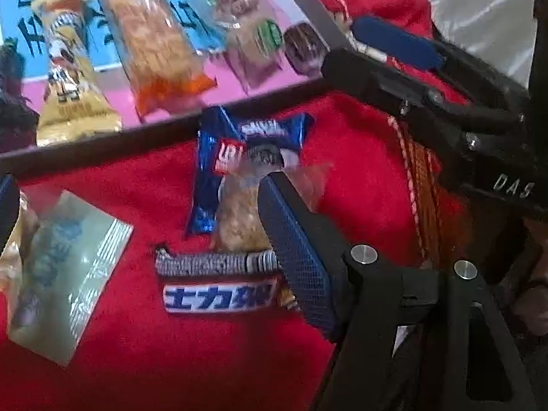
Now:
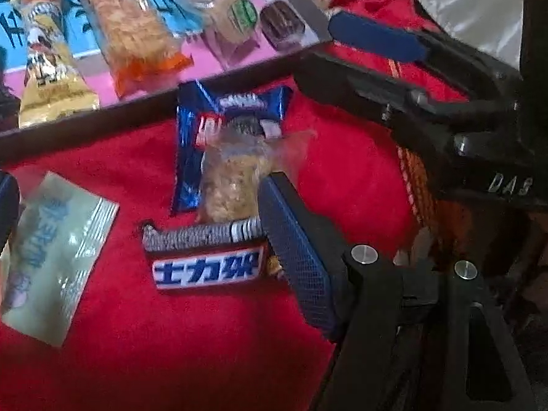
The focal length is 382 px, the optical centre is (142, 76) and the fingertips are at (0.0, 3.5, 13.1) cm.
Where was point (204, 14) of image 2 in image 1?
[230, 34]
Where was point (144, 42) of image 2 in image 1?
[169, 62]
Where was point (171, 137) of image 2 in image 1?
[189, 159]
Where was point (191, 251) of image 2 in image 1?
[204, 278]
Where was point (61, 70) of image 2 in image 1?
[83, 88]
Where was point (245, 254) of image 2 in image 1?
[258, 285]
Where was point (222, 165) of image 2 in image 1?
[240, 193]
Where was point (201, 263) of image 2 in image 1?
[213, 290]
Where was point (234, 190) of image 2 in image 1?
[251, 221]
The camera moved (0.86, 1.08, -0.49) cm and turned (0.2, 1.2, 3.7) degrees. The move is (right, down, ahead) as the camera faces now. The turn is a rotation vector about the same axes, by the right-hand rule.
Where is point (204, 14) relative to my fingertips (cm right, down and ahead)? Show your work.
In image 1: (230, 34)
Lens distortion: small
With the camera's turn undone = (230, 34) rotated by (-0.2, -1.2, -3.7) degrees = (219, 30)
Shift in y = 30 - 14 = 16 px
Pixels from centre = 30 - 76 = -46 px
Depth = (focal length * move down - pixels from centre * move ahead) / shift = (382 * 1.08 - (-46) * (-0.49)) / 16 = (412.56 - 22.54) / 16 = 390.02 / 16 = 24.4 cm
Right of the camera = (x - centre x) * depth / focal length = (204 - 142) * 24.4 / 382 = 4.0 cm
Down from the camera = (y - centre y) * depth / focal length = (14 - 76) * 24.4 / 382 = -4.0 cm
From the fingertips = (right, down, depth) - fingertips = (4.0, -4.0, 24.4) - (0.0, 3.5, 13.1) = (4.0, -7.5, 11.3) cm
Would the fingertips close on that exact spot? no
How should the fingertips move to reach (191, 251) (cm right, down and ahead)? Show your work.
In image 1: (204, 278)
Lens distortion: too large to triangulate
Depth by eye ~ 15.7 cm
Right of the camera ~ 2.2 cm
Down from the camera ~ 7.8 cm
From the fingertips = (right, down, depth) - fingertips = (2.2, 7.8, 15.7) - (0.0, 3.5, 13.1) = (2.2, 4.3, 2.6) cm
Would the fingertips close on that exact spot? no
